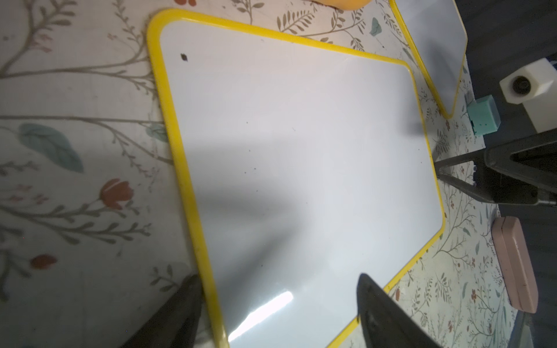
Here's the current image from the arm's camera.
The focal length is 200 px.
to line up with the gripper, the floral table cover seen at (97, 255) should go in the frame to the right.
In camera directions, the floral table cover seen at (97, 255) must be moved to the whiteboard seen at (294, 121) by 9 centimeters to the right, 7 centimeters up and 6 centimeters forward.
